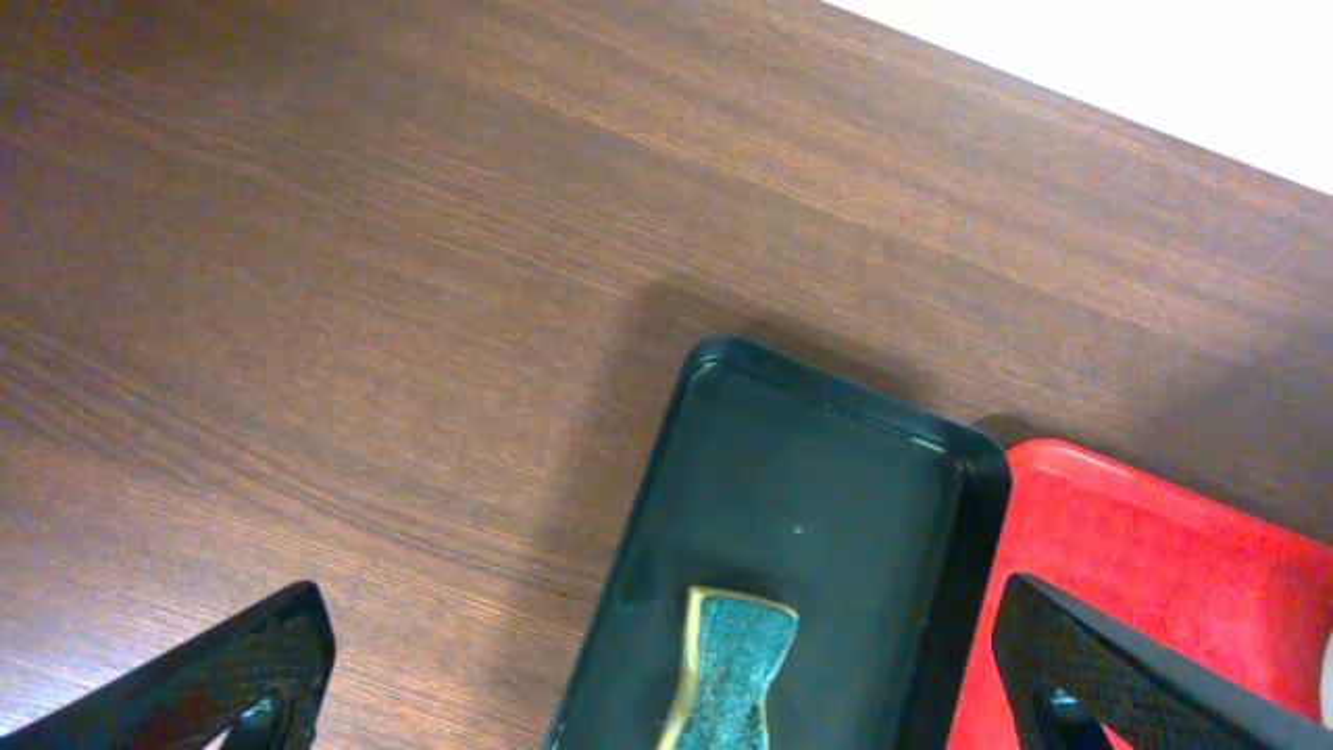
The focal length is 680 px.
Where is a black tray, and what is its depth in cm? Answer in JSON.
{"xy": [821, 501], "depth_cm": 38.4}
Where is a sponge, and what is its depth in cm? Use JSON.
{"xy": [738, 623], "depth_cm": 34.1}
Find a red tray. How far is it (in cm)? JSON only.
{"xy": [1204, 576], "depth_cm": 40.3}
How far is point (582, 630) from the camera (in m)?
0.359
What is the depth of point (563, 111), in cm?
42.0
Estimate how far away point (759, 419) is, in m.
0.389
